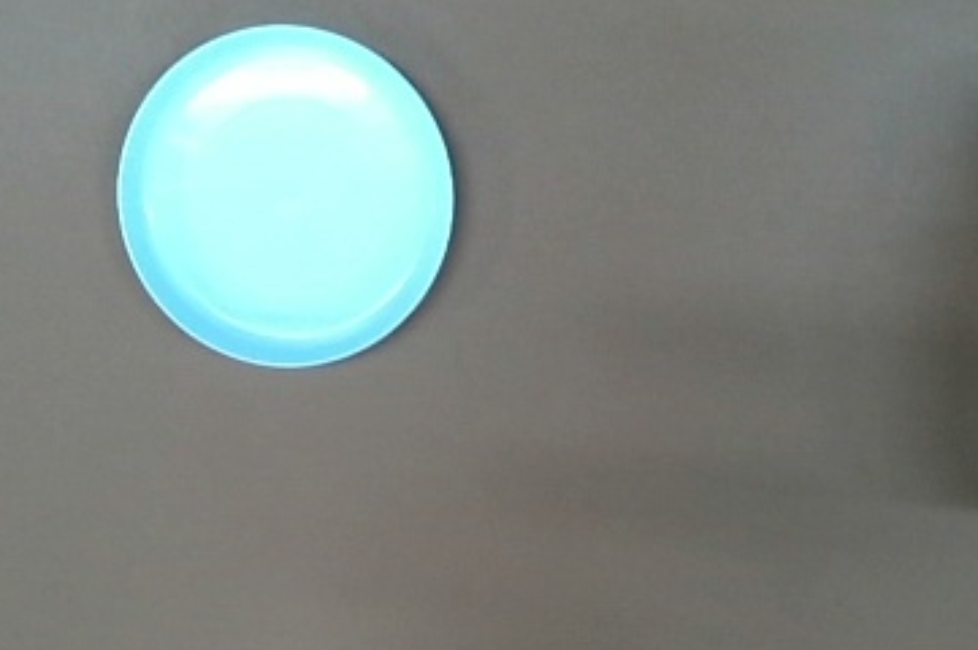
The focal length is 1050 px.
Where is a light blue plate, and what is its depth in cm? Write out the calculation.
Location: (285, 169)
Opposite edges: (165, 75), (404, 315)
Apparent size = sqrt((404 - 165)^2 + (315 - 75)^2) = 339 px
Physical size: about 18.3 cm
Distance from the camera = focal length * physical size / apparent size = 1050 * 18.3 / 339 = 56.7 cm
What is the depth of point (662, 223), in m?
0.584
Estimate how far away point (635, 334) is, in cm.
59.7
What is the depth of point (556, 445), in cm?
61.2
